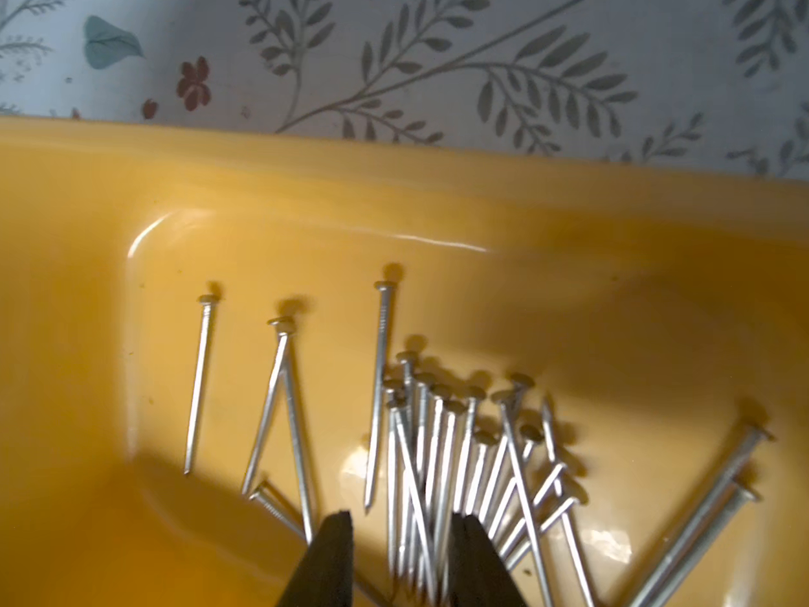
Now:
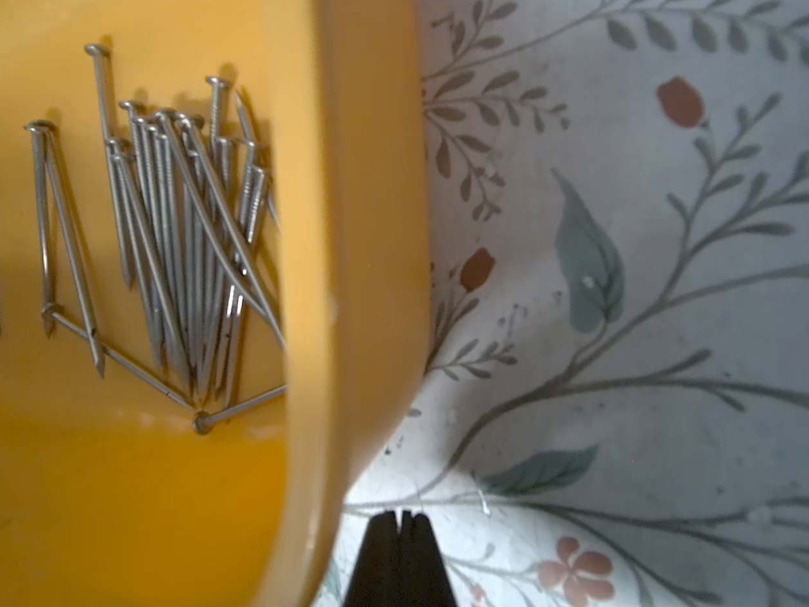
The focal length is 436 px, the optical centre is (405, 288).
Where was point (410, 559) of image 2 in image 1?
on the gripper
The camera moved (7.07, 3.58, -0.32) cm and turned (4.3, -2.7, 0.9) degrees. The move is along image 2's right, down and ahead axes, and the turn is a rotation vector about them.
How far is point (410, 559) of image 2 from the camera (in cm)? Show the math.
Match in image 1: it moves with the camera, so can't triangulate
Depth by eye: about 7.7 cm
